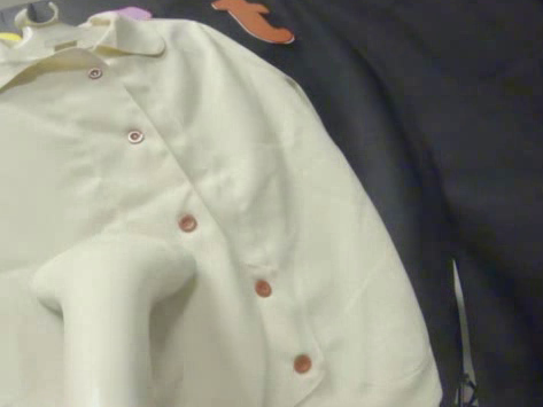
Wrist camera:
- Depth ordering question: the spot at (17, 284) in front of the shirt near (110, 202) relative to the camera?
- yes
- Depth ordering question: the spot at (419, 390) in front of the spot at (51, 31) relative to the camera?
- yes
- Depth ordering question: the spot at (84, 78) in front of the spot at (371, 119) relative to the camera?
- yes
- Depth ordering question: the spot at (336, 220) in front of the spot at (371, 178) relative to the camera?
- yes
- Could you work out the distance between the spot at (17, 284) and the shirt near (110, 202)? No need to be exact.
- approximately 10 cm
